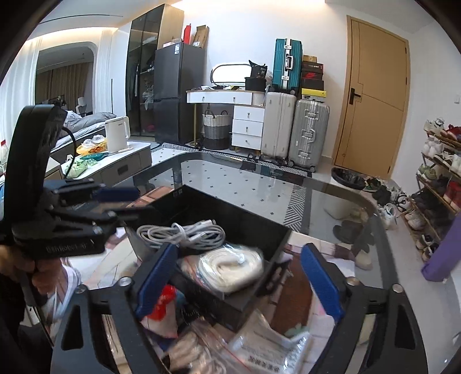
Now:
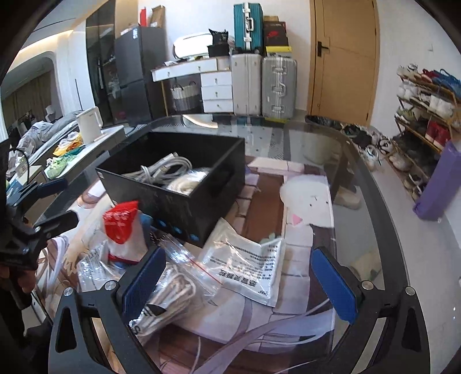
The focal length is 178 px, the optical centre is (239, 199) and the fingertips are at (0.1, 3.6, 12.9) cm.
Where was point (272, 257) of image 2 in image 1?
[297, 349]
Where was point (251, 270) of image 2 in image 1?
[277, 358]
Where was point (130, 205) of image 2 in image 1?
[166, 290]
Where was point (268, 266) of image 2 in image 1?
[292, 357]
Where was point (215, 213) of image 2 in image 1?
[254, 306]
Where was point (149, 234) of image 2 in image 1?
[180, 310]
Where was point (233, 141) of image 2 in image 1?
[281, 234]
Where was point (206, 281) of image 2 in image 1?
[235, 365]
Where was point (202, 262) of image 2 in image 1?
[233, 348]
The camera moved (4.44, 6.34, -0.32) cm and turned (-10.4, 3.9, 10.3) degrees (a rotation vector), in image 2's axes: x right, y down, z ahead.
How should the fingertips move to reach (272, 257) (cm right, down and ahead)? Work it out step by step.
Match in image 1: (297, 349)
Lens distortion: too large to triangulate
Depth ~ 15.8 cm
Right of the camera ~ 3.1 cm
Down from the camera ~ 5.5 cm
From the fingertips = (right, down, depth) - fingertips = (3.1, 5.5, 15.8) - (0.1, 3.6, 12.9) = (3.0, 1.9, 2.9) cm
If I closed now, would that point be between the fingertips? no
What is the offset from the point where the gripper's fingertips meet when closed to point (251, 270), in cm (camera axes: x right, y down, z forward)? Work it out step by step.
Match in image 1: (277, 358)
Lens distortion: too large to triangulate
Depth ~ 15.5 cm
Right of the camera ~ 1.1 cm
Down from the camera ~ 6.6 cm
From the fingertips = (right, down, depth) - fingertips = (1.1, 6.6, 15.5) - (0.1, 3.6, 12.9) = (1.0, 3.0, 2.6) cm
If I closed now, would that point be between the fingertips? no
